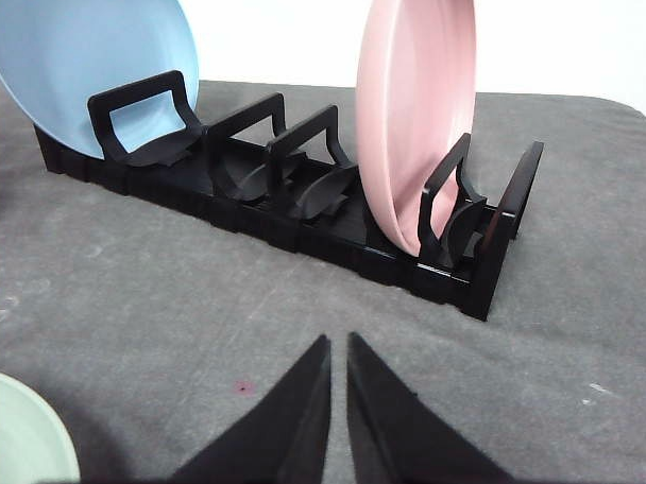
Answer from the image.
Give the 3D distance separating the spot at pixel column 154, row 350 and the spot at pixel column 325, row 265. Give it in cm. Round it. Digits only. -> 13
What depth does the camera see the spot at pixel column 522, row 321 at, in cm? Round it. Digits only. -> 30
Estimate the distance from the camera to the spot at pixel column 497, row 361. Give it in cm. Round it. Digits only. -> 27
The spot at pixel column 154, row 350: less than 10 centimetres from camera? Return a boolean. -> false
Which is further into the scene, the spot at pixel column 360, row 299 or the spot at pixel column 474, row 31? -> spot at pixel column 474, row 31
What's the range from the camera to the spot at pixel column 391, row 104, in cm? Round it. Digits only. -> 32
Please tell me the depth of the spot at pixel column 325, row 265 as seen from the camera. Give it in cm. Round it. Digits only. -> 34
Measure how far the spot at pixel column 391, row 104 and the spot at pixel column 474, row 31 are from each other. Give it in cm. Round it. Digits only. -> 11
